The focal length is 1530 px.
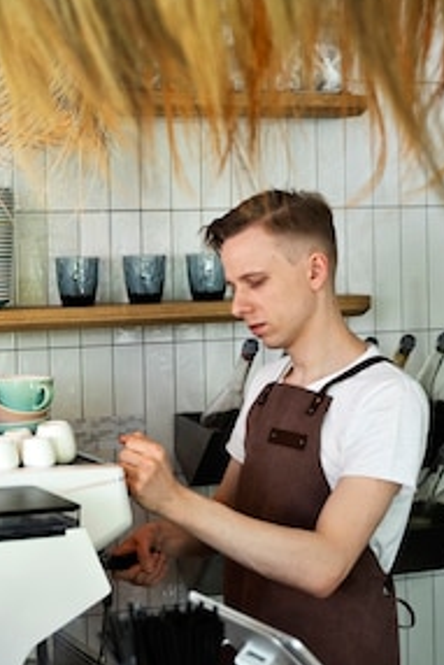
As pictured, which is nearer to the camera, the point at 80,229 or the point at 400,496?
the point at 400,496

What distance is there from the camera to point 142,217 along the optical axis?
3.69 meters

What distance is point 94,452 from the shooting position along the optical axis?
3.62m

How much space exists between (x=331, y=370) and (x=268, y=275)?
0.70 feet

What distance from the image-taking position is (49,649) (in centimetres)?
210

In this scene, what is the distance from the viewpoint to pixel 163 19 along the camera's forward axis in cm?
77

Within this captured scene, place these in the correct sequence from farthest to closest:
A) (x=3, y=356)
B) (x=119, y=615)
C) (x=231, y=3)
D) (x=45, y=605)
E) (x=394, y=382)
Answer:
(x=3, y=356) → (x=394, y=382) → (x=45, y=605) → (x=119, y=615) → (x=231, y=3)

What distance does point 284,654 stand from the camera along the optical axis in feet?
4.83

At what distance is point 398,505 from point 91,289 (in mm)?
1017

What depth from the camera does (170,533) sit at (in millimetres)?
2965

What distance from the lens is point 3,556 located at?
6.30 ft

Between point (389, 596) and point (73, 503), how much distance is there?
0.98 m

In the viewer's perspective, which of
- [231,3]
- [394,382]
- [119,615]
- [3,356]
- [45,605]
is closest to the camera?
[231,3]

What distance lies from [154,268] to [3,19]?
269 cm

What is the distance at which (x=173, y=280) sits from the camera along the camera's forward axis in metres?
3.70

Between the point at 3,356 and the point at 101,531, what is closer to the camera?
the point at 101,531

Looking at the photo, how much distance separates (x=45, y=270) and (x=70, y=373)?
253 millimetres

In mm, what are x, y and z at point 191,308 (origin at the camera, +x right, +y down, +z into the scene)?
(-70, -57, 3547)

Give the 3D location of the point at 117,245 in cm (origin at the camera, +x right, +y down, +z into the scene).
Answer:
(-25, -21, 368)

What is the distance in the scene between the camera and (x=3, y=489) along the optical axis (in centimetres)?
211

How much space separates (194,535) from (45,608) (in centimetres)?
91

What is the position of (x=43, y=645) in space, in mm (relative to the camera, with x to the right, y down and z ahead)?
(-243, 423, 2080)

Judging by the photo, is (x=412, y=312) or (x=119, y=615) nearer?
(x=119, y=615)
